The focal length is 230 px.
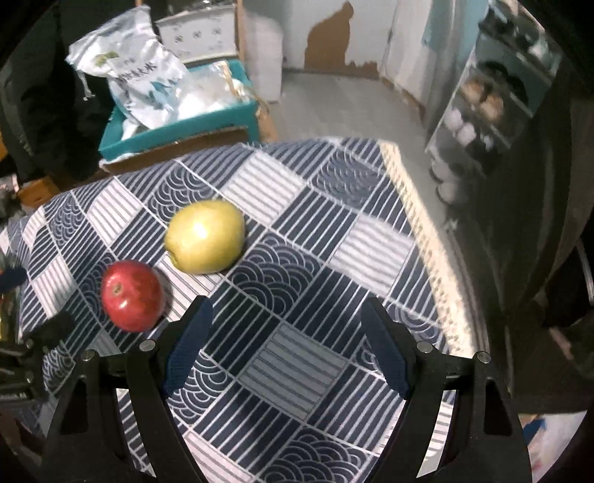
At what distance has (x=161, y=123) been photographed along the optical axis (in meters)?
0.397

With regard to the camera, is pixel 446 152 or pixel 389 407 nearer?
pixel 389 407

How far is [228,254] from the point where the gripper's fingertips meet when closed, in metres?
0.092

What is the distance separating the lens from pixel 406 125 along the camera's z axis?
1021 mm

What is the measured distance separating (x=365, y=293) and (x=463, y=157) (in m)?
0.894

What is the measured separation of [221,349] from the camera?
19.4cm

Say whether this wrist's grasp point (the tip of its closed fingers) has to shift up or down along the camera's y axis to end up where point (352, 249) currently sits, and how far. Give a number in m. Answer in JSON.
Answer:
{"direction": "up", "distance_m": 0.027}

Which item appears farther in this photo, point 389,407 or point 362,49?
point 362,49

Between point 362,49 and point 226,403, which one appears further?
point 362,49

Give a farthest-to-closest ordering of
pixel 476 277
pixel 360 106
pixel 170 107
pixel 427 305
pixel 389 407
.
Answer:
pixel 360 106, pixel 476 277, pixel 170 107, pixel 427 305, pixel 389 407

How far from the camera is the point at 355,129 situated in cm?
95.1

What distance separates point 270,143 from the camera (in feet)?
0.941

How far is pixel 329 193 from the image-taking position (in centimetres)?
26.9

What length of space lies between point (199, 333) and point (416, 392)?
0.090 m

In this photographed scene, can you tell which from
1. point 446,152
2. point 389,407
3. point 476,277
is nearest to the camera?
point 389,407

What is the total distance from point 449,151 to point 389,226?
0.907 metres

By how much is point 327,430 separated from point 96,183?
1.386 feet

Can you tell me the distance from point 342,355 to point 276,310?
7.6cm

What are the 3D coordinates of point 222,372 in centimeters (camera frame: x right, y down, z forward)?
(-6.1, 12.3, 18.3)

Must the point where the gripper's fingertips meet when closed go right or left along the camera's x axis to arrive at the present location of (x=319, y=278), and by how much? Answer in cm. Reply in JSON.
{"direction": "right", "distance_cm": 3.1}

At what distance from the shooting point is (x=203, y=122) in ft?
1.250

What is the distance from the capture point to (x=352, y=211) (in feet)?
0.841

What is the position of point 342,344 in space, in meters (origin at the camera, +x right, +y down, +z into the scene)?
(0.052, 0.097, 0.195)

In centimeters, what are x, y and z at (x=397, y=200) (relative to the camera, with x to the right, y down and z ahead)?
(13.0, -4.7, 24.7)

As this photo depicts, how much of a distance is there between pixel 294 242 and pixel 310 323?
87 mm

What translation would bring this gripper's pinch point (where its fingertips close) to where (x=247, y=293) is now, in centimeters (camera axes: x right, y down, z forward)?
(-4.0, 1.6, 9.2)

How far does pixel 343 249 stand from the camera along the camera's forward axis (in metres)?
0.237
